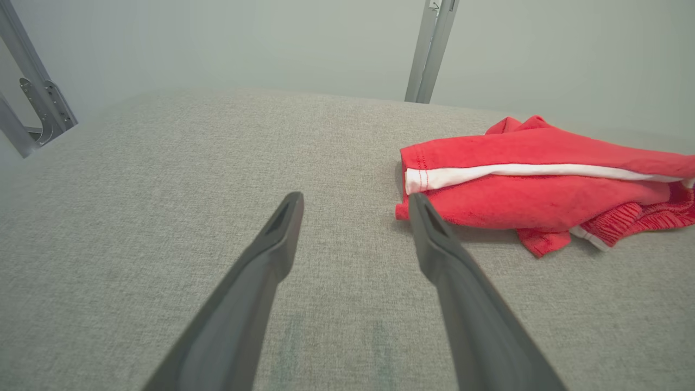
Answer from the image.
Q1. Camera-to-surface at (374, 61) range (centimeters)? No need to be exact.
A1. 66

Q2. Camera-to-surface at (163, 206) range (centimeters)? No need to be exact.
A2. 20

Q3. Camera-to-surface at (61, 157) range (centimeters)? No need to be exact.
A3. 25

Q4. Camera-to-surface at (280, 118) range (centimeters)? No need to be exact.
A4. 32

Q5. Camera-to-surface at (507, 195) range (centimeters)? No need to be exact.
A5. 19

